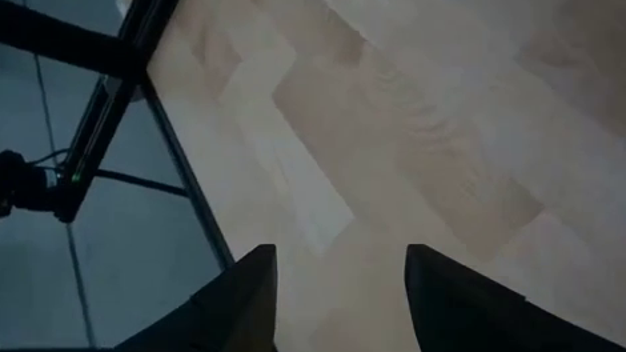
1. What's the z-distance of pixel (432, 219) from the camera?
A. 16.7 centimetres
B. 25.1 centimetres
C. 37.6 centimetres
B. 25.1 centimetres
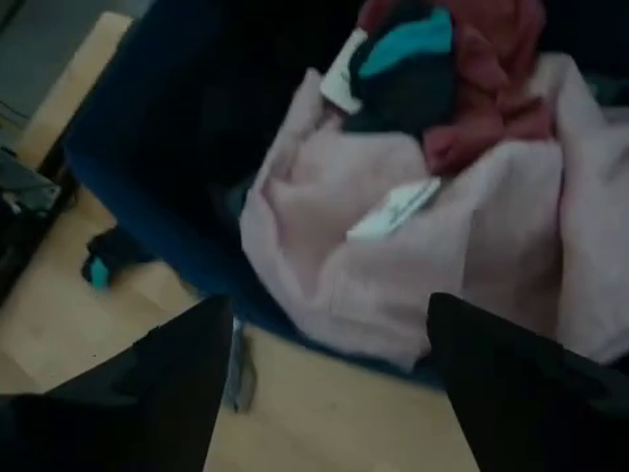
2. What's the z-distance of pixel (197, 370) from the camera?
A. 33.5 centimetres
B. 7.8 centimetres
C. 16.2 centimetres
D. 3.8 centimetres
B. 7.8 centimetres
